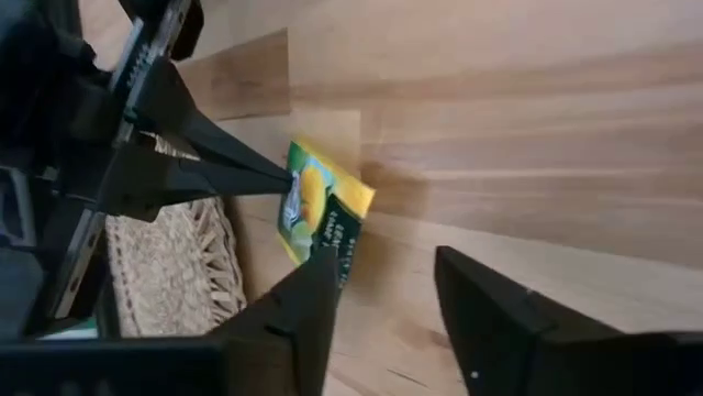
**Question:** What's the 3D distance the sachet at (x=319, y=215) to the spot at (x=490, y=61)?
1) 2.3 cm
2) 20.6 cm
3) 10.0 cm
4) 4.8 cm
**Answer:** 3)

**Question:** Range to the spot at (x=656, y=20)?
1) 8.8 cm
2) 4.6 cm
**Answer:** 1)

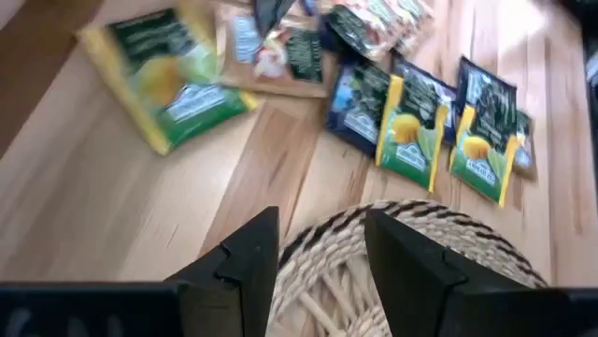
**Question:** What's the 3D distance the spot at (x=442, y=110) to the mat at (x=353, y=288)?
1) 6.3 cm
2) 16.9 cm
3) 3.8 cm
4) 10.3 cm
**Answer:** 2)

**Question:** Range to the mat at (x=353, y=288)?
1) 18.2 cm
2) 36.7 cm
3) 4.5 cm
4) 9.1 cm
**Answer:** 1)

